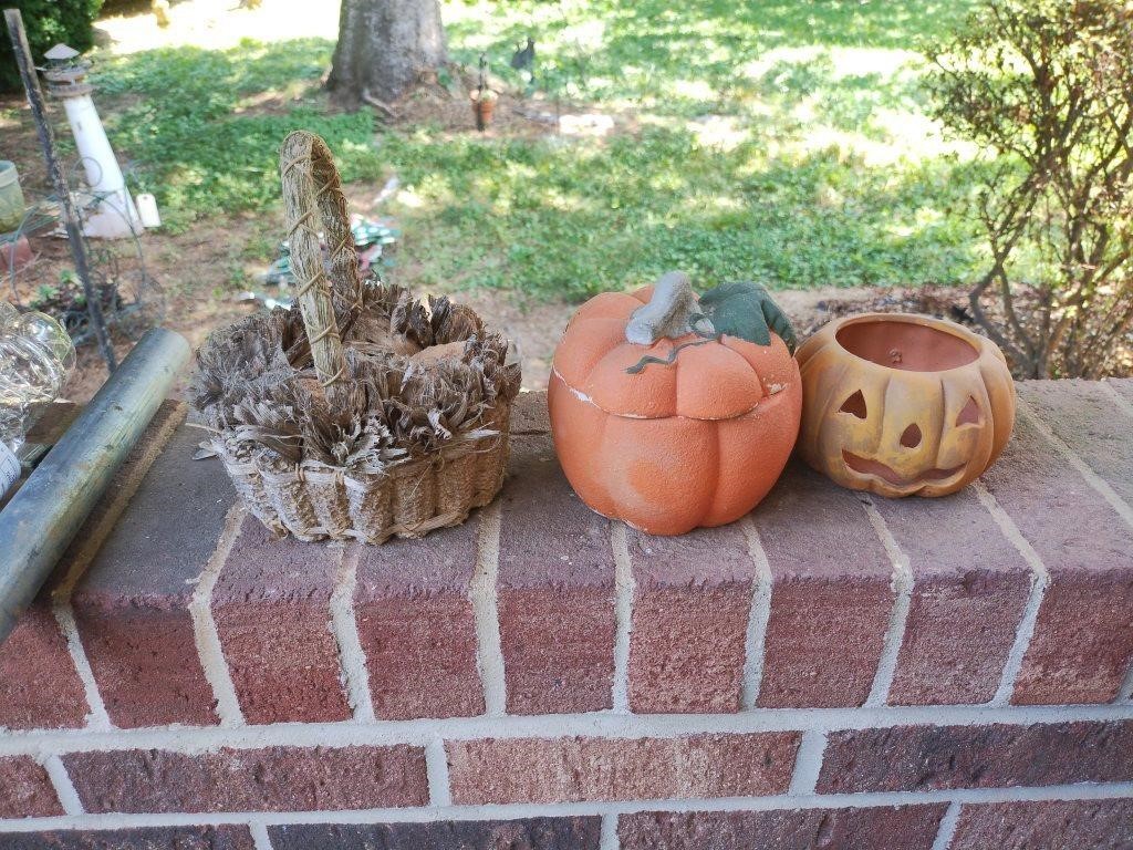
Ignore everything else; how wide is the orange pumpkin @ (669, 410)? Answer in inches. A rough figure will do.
about 6 inches

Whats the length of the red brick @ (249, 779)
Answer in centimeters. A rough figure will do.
about 22 centimeters

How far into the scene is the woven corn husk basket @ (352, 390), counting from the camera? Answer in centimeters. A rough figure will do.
about 76 centimeters

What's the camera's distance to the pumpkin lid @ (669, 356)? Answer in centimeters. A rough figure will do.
about 79 centimeters

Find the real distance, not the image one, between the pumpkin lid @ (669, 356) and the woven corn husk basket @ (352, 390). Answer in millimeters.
about 180 millimeters

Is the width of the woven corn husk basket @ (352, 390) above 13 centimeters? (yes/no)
yes

